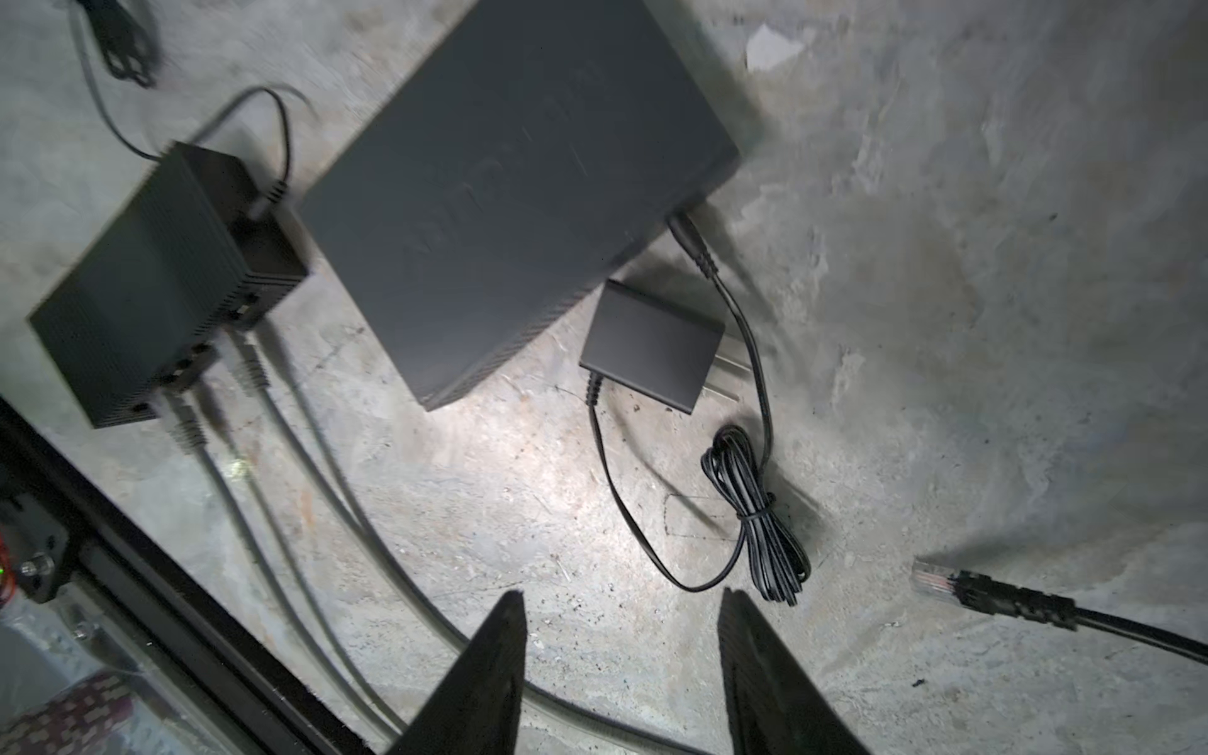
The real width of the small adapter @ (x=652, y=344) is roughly 3.4 centimeters.
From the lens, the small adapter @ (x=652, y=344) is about 16.1 centimeters away.
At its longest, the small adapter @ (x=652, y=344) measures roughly 4.7 centimeters.
